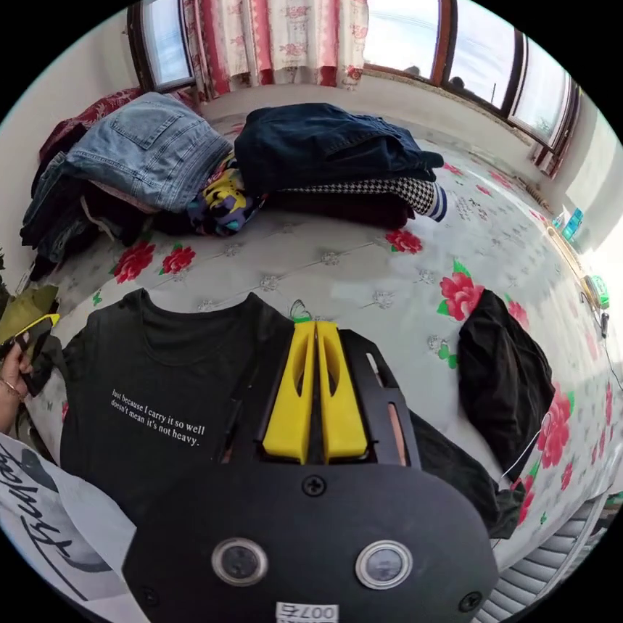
Camera-to-point (133, 265) range? Report lengths in inches. Answer in JSON.
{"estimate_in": 14.8}

Camera-to-point (296, 262) range? Report lengths in inches. Answer in JSON.
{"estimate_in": 14.0}

Camera-to-point (436, 347) range? Report lengths in inches. Answer in JSON.
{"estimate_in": 11.0}

Camera-to-point (209, 193) range? Report lengths in inches. Answer in JSON.
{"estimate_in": 12.6}

